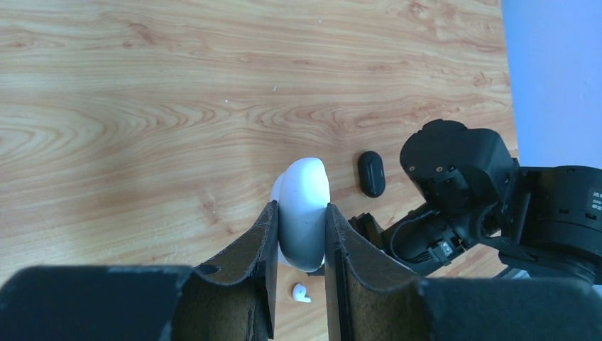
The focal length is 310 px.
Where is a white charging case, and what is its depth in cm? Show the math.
Position in the image: (305, 181)
Opposite edges: (300, 159), (300, 268)
Apparent size = 268 - 159 = 109 px
Physical size ≈ 4.9 cm
Distance = focal length · physical size / apparent size = 310 · 4.9 / 109 = 13.9 cm
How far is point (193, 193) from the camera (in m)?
0.31
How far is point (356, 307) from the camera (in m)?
0.06
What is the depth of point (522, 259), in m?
0.23
